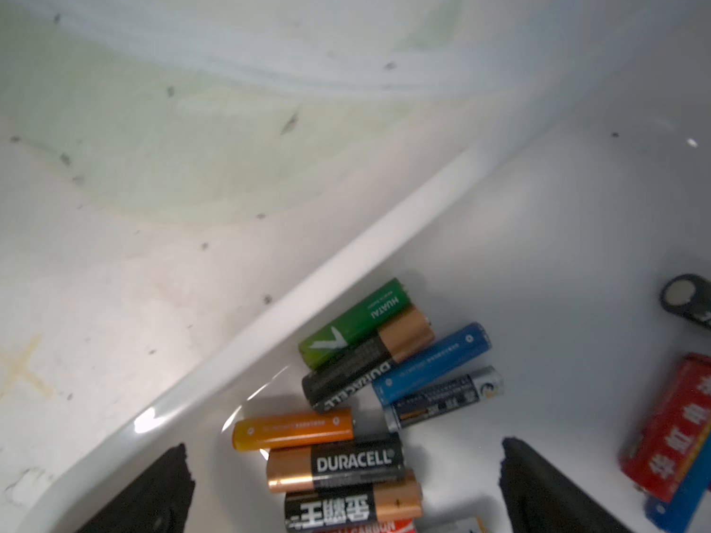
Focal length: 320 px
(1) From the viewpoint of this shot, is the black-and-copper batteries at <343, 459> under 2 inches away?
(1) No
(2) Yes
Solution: 1
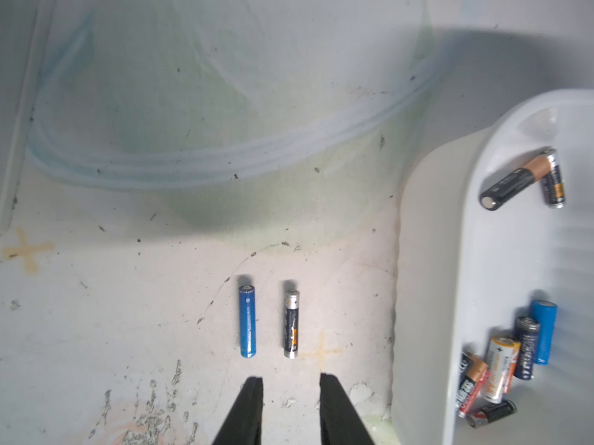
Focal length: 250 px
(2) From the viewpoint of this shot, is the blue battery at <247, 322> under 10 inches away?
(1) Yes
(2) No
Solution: 1
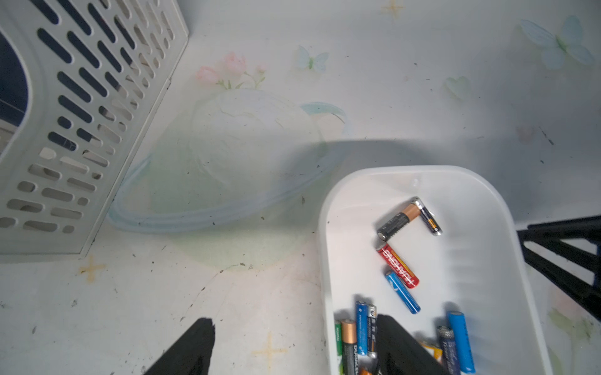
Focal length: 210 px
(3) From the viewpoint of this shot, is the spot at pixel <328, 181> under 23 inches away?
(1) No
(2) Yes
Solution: 2
